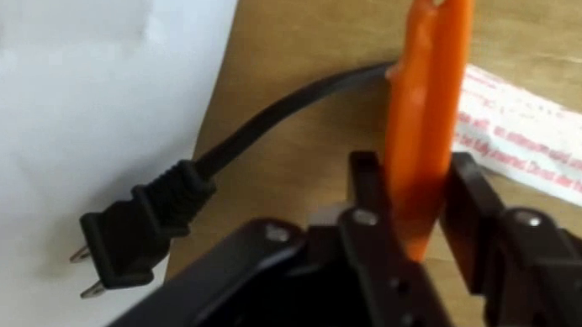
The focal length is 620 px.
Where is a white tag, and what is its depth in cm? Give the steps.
Pixel: (547, 145)
Edges: (523, 183), (556, 104)
Apparent span = √((556 − 523)² + (183 − 104)²) = 86 px
True span ≈ 2.6 cm
Distance = focal length × true span / apparent span = 620 × 2.6 / 86 = 18.7 cm
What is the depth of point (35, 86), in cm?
17.5
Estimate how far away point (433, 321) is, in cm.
8.9
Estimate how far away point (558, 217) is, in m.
0.22
